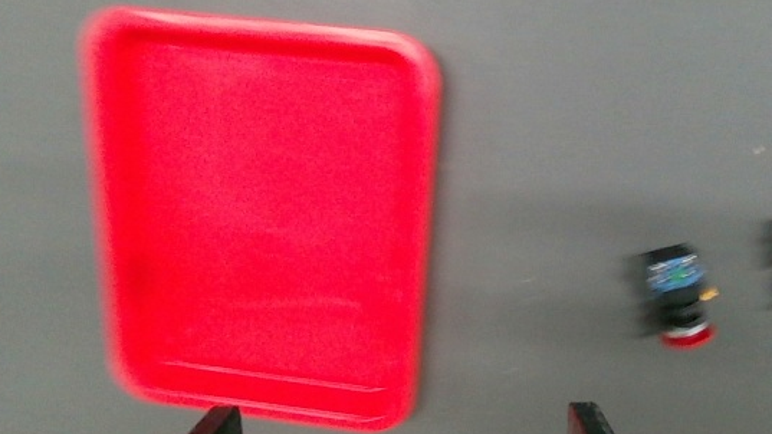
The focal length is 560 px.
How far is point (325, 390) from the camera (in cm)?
49.0
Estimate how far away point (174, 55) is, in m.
0.431
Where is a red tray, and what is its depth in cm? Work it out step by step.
Pixel: (263, 148)
Edges: (97, 206), (428, 234)
Size in pixels = sqrt((428 - 97)^2 + (234 - 206)^2) = 332 px
Actual size ≈ 27.0 cm
Distance from the camera = focal length * actual size / size in pixels = 560 * 27.0 / 332 = 45.5 cm
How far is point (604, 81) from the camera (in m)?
0.409
